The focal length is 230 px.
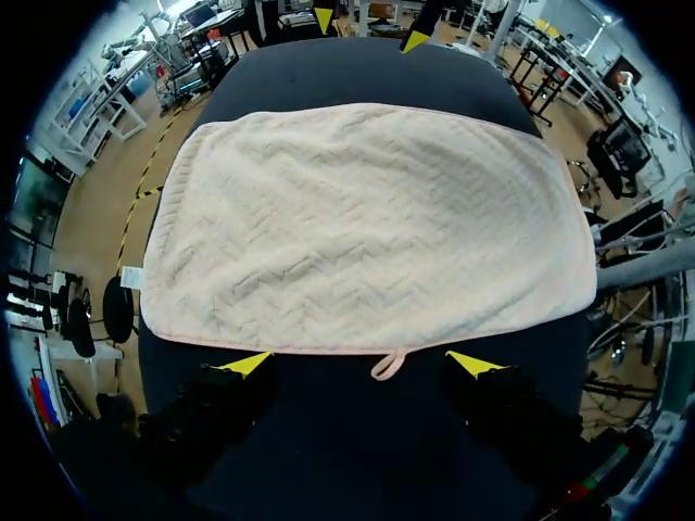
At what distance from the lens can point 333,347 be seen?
20.8cm

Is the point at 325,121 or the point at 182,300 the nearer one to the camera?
the point at 182,300

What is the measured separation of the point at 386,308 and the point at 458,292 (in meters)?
0.078

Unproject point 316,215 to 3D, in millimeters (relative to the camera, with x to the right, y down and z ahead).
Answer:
(-41, -55, 231)

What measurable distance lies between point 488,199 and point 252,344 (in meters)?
0.314

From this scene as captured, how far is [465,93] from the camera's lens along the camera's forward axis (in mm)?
290

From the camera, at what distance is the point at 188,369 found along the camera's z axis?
0.198 m

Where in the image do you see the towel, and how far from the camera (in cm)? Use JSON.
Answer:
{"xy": [369, 228], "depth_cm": 23.0}

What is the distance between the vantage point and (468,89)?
29.5 centimetres

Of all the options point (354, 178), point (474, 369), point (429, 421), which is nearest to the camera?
point (474, 369)

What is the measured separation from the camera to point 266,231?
0.227m

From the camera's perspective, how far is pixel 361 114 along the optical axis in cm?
26.0

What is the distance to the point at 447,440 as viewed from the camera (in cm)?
18.4

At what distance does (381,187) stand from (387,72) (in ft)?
0.895

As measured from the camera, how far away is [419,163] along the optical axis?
24.7 cm

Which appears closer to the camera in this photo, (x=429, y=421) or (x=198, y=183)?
(x=429, y=421)

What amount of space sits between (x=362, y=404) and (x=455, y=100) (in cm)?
45.4

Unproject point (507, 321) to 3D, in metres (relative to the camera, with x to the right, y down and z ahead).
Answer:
(0.168, 0.059, 0.211)
